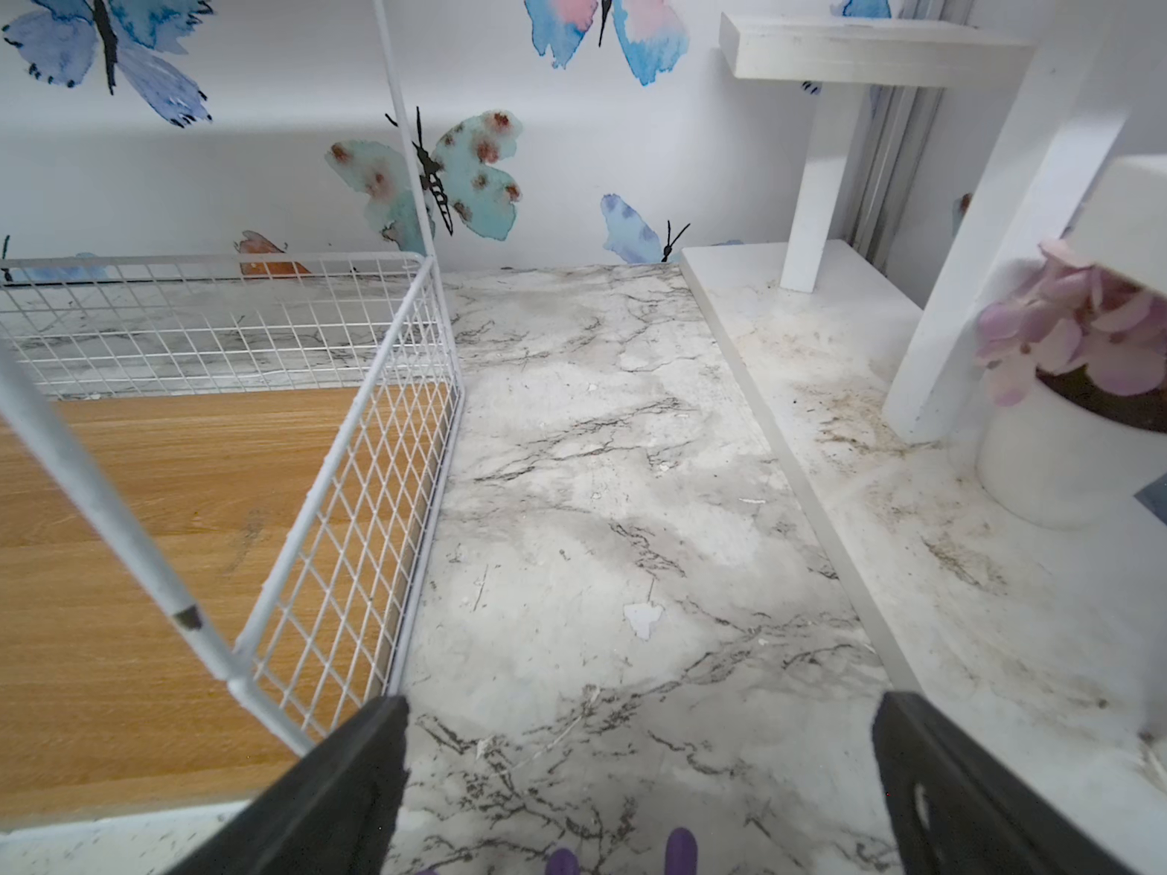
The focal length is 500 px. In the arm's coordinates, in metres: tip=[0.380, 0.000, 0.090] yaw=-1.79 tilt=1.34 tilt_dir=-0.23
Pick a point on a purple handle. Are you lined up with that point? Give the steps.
Purple handle: at (679, 844)
Spot straight below the gripper: (623, 854)
Offset right in the image ≈ 0.015 m
Offset up in the image ≈ -0.002 m
Image right, in the arm's axes = (cos(yaw), sin(yaw)) = (cos(-1.79), sin(-1.79)) = (-0.217, -0.976)
Image up, in the arm's axes = (-sin(yaw), cos(yaw)) = (0.976, -0.217)
Move = offset right × image right + offset up × image up = 0.015 × (-0.217, -0.976) + (-0.002) × (0.976, -0.217) = (-0.005, -0.014) m
Goal = tip + move = (0.380, 0.000) + (-0.005, -0.014) = (0.375, -0.014) m
Distance to move = √((-0.005)² + (-0.014)²) = 0.015 m
Lined up (within 0.02 m)? 0.015 < 0.02, so yes
